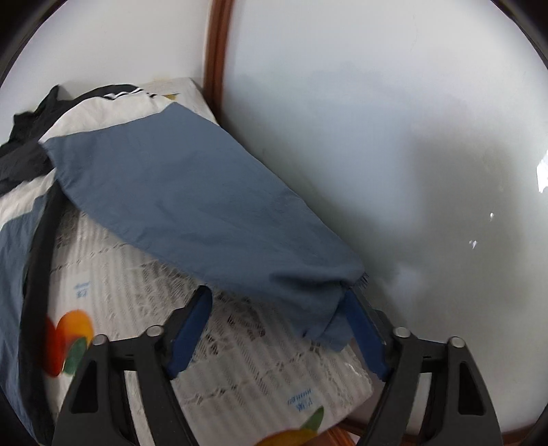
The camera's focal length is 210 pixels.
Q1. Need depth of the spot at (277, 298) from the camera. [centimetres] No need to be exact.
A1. About 11 cm

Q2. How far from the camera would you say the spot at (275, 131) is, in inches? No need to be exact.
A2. About 11 in

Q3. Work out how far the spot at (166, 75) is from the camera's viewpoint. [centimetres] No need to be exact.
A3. About 35 cm

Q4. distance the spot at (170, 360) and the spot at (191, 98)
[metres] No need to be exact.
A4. About 0.36 m

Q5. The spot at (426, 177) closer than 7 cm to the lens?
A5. No

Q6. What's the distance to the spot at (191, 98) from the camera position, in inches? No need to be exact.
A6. About 11 in

